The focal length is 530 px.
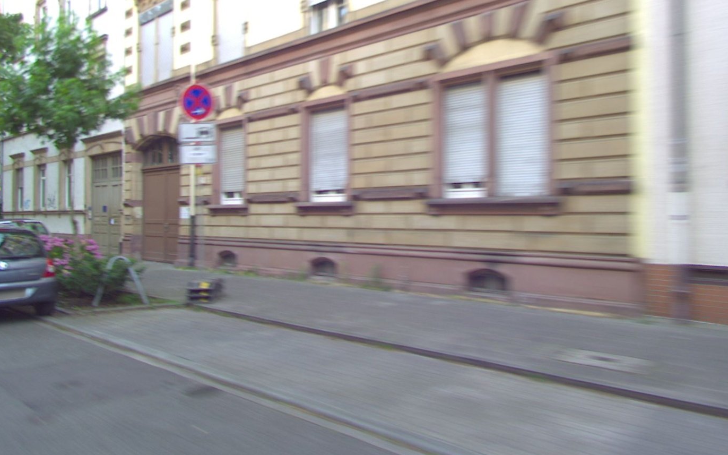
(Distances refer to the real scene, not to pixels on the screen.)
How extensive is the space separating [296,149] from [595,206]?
6.29 meters

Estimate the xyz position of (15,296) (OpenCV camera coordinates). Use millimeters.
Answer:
(-4936, 947, 7444)

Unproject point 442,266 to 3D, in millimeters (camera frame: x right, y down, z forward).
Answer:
(1327, 639, 9004)

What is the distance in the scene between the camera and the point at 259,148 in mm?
12194

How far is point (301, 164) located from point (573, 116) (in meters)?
5.72

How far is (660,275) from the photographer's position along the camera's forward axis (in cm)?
696

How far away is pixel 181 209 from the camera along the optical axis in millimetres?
14151

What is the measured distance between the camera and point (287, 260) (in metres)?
11.5

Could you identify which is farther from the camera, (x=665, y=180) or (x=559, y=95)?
(x=559, y=95)

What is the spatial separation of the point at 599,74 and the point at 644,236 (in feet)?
7.44

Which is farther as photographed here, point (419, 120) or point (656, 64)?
point (419, 120)

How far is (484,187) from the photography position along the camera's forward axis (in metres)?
9.07

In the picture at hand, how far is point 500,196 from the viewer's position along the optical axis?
8.30 metres

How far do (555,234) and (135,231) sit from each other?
1289cm

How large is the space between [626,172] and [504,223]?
74.6 inches

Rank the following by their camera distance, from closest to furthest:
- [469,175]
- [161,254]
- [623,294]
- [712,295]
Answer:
[712,295] → [623,294] → [469,175] → [161,254]

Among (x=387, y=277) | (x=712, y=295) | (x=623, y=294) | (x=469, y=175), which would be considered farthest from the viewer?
(x=387, y=277)

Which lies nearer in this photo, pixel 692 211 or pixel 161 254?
pixel 692 211

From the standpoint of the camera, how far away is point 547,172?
26.6 feet

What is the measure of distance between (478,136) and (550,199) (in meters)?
1.72

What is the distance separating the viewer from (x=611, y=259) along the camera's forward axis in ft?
24.1

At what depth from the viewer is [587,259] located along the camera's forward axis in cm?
753

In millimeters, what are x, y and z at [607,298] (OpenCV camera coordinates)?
(3338, 946, 7380)
